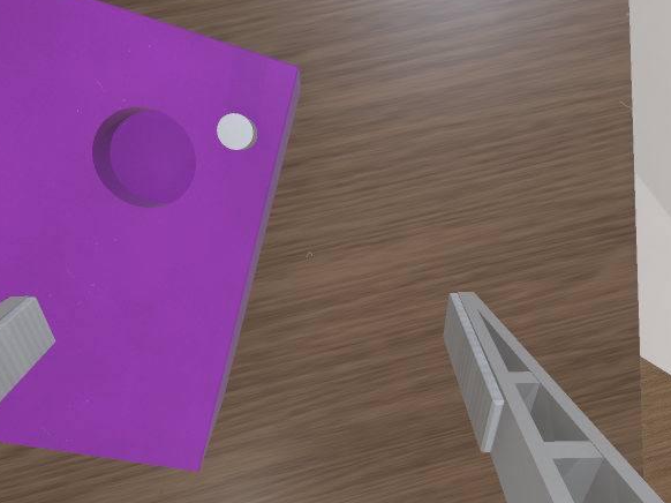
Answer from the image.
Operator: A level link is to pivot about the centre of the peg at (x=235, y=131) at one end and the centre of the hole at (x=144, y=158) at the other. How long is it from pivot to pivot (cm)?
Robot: 3
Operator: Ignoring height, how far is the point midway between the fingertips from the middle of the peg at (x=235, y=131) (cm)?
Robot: 4
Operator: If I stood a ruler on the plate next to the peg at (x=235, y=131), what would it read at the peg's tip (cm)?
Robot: 1
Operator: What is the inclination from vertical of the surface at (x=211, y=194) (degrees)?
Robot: 90
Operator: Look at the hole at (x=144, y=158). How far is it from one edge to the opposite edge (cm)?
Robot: 3
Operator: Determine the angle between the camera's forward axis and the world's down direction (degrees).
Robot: 15
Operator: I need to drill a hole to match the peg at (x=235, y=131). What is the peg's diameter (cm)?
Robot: 1
